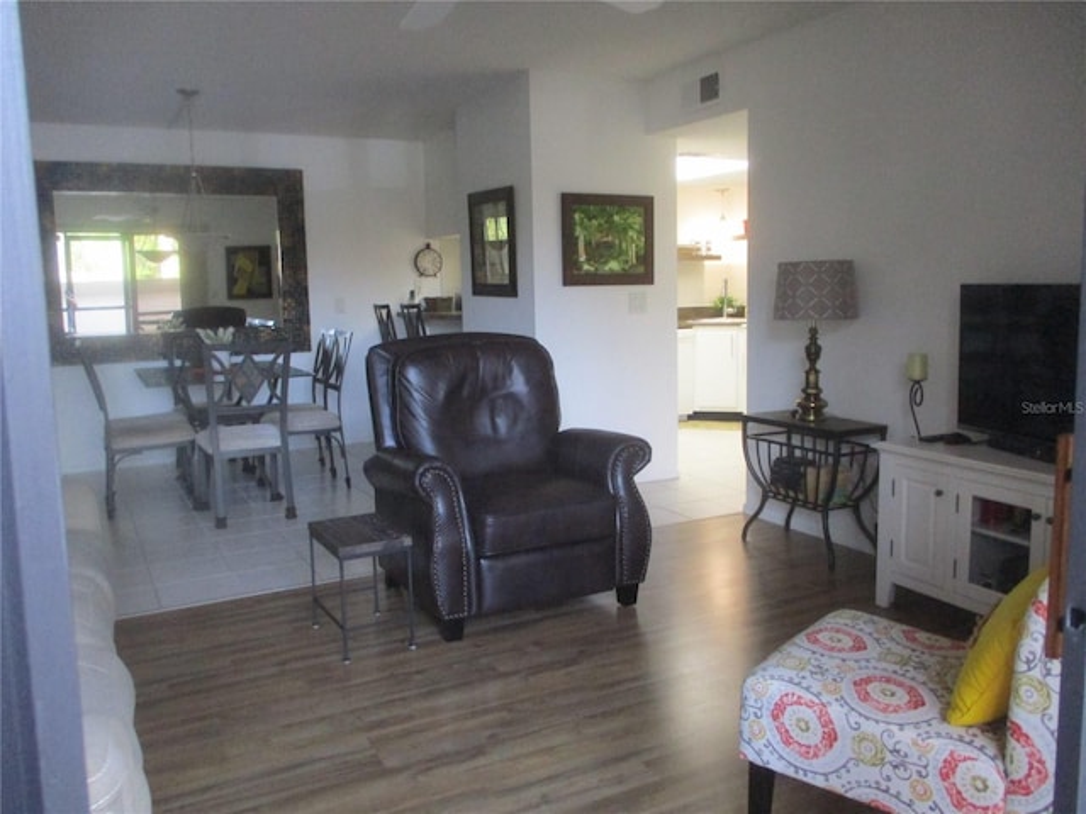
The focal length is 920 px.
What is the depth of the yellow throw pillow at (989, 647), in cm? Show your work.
Endpoints: (1028, 574), (982, 725)
Real span ≈ 31.2 cm
Apparent span = √((1028 - 982)² + (725 - 574)²) = 158 px
Depth = focal length · real span / apparent span = 920 · 31.2 / 158 = 181.7 cm
